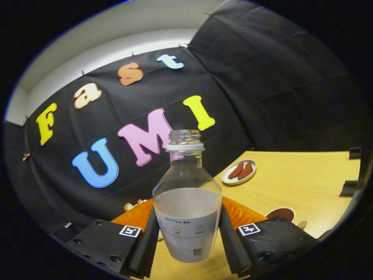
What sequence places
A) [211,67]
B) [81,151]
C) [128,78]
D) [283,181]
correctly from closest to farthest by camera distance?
[283,181], [81,151], [128,78], [211,67]

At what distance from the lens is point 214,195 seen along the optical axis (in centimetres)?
9.3

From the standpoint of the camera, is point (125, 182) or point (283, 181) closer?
point (283, 181)

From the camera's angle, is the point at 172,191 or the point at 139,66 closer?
the point at 172,191

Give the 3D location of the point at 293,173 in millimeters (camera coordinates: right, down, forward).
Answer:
(456, 157, 381)

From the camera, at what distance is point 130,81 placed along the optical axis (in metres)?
0.813

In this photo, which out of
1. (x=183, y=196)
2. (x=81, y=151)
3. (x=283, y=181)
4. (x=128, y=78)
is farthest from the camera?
(x=128, y=78)

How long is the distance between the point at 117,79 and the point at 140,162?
2.443ft

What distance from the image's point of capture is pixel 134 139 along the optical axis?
2.437ft

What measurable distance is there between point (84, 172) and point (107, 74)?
0.859 m

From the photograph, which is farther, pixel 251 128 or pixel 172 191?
pixel 251 128

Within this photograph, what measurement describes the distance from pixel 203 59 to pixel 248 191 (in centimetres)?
136.6

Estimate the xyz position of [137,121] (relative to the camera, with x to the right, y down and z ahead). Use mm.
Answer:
(-320, -142, 774)

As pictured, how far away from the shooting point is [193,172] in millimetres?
103

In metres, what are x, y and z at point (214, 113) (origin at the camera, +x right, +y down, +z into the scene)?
(0.227, -0.249, 0.996)

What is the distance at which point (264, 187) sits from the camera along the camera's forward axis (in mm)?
426

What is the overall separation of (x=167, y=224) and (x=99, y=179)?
76.7 cm

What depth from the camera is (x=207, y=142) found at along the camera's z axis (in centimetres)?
91.6

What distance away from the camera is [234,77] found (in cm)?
93.7

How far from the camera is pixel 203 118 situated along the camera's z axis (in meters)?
0.949

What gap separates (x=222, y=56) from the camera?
0.895 meters

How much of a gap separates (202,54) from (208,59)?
9.2 centimetres

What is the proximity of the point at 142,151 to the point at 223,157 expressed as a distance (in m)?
0.596
